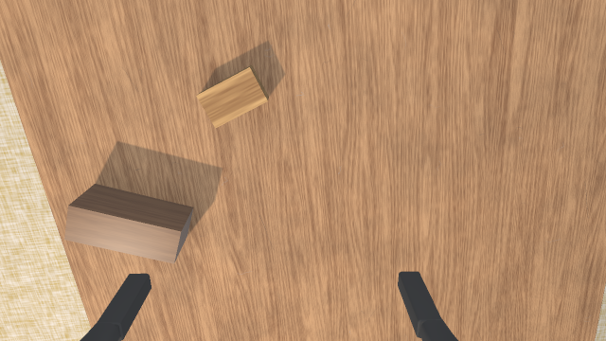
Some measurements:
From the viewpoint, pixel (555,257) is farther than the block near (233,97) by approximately 11.3 centimeters.
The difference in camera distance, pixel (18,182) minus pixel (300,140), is 72.3 centimeters.
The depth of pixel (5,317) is 133.7 centimeters.
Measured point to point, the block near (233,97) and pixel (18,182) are 109.0 centimeters apart.
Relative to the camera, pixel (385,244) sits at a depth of 50.9 centimeters.
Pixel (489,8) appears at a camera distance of 41.9 centimeters.
